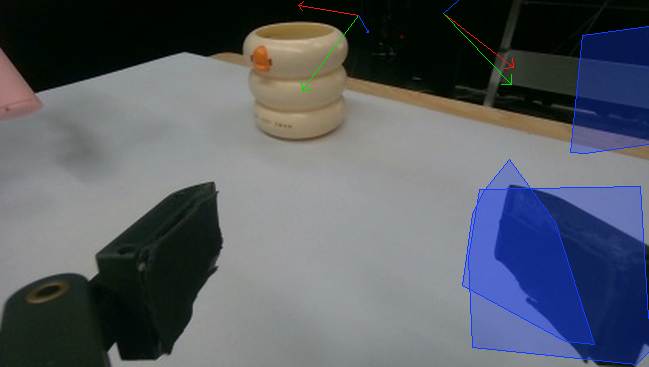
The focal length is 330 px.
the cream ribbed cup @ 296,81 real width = 0.096 m
